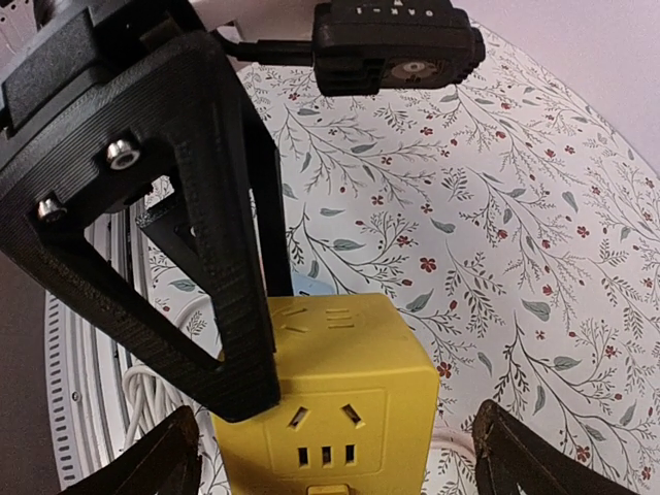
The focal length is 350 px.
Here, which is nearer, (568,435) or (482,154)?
(568,435)

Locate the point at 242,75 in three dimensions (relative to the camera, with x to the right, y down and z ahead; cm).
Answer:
(-15.4, -29.6, 55.3)

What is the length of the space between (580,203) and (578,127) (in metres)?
0.165

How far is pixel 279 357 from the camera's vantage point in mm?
87

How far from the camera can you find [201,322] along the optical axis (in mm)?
327

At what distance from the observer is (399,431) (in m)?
0.083

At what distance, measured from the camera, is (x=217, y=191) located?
0.201ft

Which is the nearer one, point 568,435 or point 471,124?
point 568,435

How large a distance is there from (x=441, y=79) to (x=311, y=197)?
0.956 ft

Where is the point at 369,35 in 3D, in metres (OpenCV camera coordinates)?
(0.011, -0.058, 0.085)

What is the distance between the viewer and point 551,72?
508mm

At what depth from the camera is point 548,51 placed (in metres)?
0.489

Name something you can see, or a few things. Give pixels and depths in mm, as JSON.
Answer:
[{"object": "cube", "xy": [351, 383], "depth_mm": 79}]

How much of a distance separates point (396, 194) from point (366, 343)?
311 millimetres

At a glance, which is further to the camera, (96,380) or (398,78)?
(96,380)

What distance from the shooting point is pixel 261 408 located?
0.073 metres

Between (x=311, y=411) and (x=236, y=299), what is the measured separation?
0.035 meters

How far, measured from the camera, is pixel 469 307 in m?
0.310
